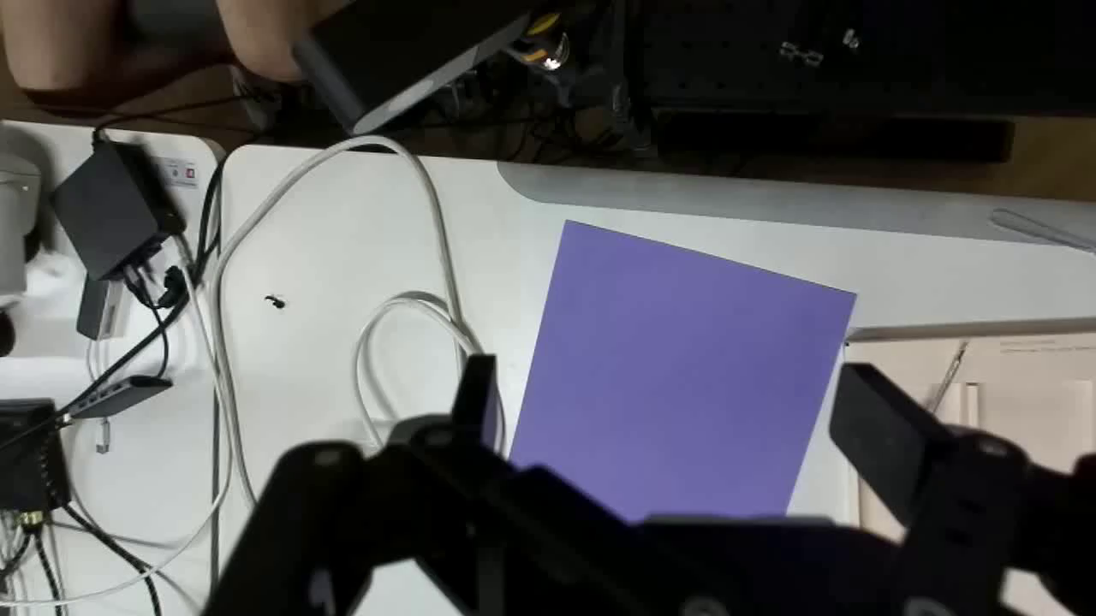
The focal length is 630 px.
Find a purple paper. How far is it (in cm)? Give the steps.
Position in the image: (690, 340)
Edge pixels: (535, 353), (814, 425)
Size in the image = sqrt((814 - 535)**2 + (425 - 353)**2) = 288 px
Actual size ~ 25.8 cm
Distance from the camera = focal length * actual size / size in the image = 630 * 25.8 / 288 = 56.4 cm
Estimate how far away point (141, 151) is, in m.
0.70
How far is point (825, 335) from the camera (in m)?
0.54
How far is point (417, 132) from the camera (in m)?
1.39
